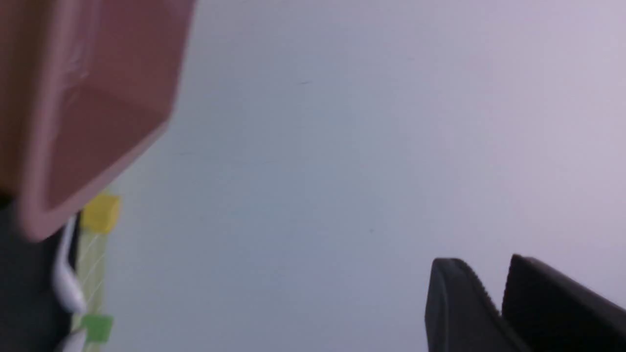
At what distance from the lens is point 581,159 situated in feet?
2.150

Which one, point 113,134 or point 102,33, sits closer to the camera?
point 113,134

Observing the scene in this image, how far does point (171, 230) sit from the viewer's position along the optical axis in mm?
663

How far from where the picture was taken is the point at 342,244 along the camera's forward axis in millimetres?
685

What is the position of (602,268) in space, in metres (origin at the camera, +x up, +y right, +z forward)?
(-0.143, 0.473, 0.728)

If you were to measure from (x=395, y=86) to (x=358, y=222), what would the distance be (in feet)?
0.686

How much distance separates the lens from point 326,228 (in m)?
0.675

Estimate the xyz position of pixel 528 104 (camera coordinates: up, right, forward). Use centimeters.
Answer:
(10.8, 29.9, 62.0)

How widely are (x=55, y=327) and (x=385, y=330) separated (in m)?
0.486

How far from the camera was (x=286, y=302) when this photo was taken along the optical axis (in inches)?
28.22

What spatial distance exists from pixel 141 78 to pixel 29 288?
239mm

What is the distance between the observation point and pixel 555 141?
2.109 ft

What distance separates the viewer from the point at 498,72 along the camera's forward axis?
60.2cm

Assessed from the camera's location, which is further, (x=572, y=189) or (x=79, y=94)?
(x=572, y=189)

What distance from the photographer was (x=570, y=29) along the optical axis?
1.918 feet

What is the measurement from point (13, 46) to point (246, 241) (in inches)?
19.84

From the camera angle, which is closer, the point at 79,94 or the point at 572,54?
the point at 79,94
